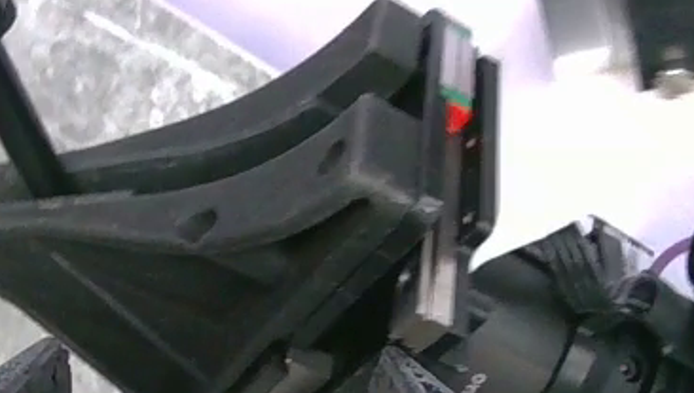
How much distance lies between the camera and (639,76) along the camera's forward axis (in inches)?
5.02

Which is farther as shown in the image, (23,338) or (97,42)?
(97,42)

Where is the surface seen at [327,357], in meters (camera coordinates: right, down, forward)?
(-0.005, 0.034, 0.170)

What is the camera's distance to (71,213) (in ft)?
0.568

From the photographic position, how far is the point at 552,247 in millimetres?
183

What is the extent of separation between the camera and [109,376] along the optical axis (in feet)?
0.638

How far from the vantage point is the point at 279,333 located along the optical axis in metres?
0.165

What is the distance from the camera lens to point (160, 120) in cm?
48.3

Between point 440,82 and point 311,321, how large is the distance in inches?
2.05

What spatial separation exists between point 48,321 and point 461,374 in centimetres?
9.9

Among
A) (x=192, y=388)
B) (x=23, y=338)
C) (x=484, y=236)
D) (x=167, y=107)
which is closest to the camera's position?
(x=484, y=236)

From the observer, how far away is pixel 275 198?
0.150 metres

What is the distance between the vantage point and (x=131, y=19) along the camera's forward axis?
51.1 cm

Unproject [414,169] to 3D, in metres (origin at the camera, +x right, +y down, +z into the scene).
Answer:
(0.011, -0.004, 0.141)

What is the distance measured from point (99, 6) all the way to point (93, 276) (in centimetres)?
36.4

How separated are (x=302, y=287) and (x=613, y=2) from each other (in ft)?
0.233

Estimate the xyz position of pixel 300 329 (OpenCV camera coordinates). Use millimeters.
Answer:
(-10, 27, 163)

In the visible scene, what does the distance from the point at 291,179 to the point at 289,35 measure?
426 mm

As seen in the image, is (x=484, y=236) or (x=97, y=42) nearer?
(x=484, y=236)

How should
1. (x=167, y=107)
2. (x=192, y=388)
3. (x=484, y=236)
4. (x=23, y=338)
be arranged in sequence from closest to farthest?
(x=484, y=236)
(x=192, y=388)
(x=23, y=338)
(x=167, y=107)

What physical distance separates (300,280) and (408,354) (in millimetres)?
27

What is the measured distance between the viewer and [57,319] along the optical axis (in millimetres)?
191

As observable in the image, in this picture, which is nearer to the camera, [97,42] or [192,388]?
[192,388]
